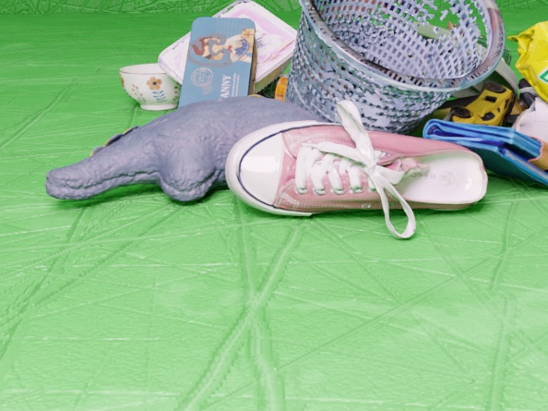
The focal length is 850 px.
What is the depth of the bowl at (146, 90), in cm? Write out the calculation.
Opposite edges: (122, 86), (180, 86)
Actual size ≈ 8.7 cm
Size in the image = 180 − 122 = 58 px
Distance from the camera = focal length × actual size ÷ size in the image = 850 × 8.7 ÷ 58 = 127.5 cm
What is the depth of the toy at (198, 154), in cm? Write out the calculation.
Opposite edges: (65, 198), (291, 103)
Actual size ≈ 24.5 cm
Size in the image = √((291 − 65)² + (198 − 103)²) = 245 px
Distance from the camera = focal length × actual size ÷ size in the image = 850 × 24.5 ÷ 245 = 85.0 cm
